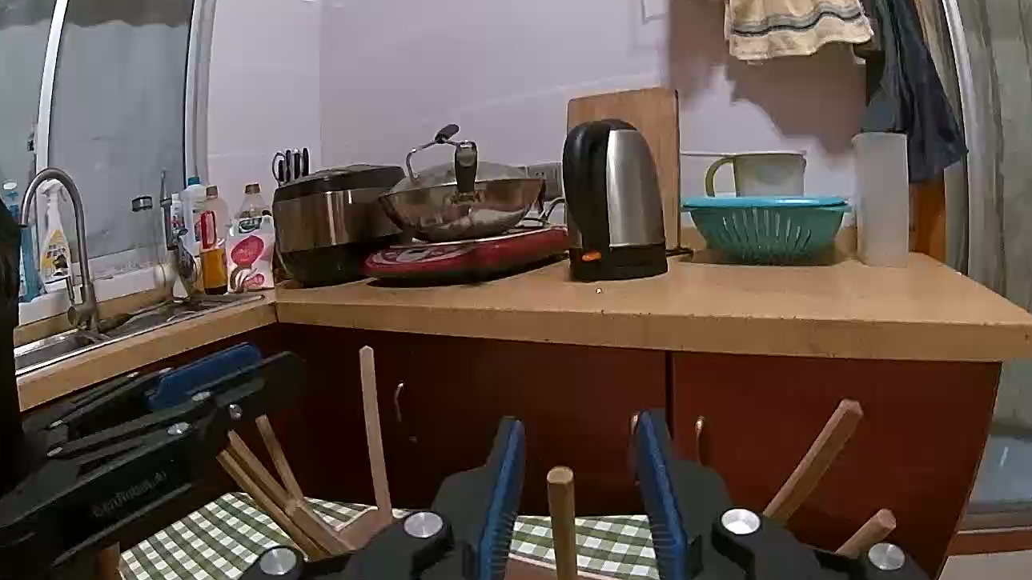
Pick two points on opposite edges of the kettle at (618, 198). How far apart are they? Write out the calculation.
Real size: about 13.8 cm
Edges: (565, 203), (659, 195)
Apparent size = sqrt((659 - 565)^2 + (203 - 195)^2) = 94 px
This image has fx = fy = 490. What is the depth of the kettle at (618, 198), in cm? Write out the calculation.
Depth = focal length * real size / apparent size = 490 * 13.8 / 94 = 71.9 cm
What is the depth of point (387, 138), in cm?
131.8
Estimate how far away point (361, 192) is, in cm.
92.0
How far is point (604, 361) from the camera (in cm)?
54.0
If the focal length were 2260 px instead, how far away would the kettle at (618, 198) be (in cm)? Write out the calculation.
Depth = focal length * real size / apparent size = 2260 * 13.8 / 94 = 331.8 cm
